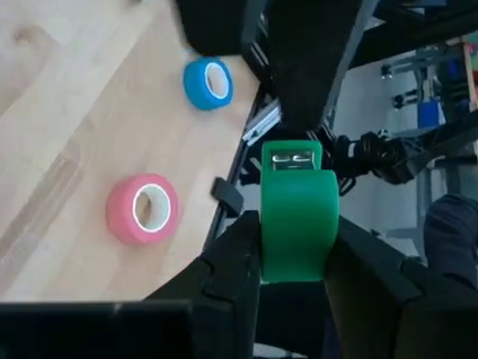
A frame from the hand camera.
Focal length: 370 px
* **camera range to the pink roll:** 341 mm
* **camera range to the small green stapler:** 86 mm
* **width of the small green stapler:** 19 mm
